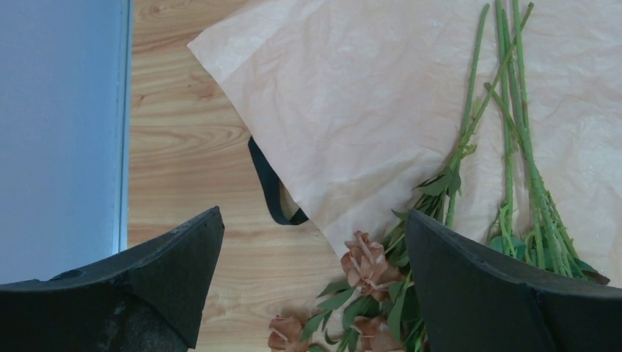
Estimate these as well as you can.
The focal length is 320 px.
Please verify whether the lens is less than 50 centimeters from pixel (459, 133).
(A) Yes
(B) No
Answer: (A)
What's the straight distance from pixel (573, 270) over to pixel (318, 86)?
(A) 80 centimeters
(B) 30 centimeters
(C) 18 centimeters
(D) 49 centimeters
Answer: (B)
Nearer to camera: pixel (573, 270), or pixel (367, 63)?
(A) pixel (367, 63)
(B) pixel (573, 270)
Answer: (B)
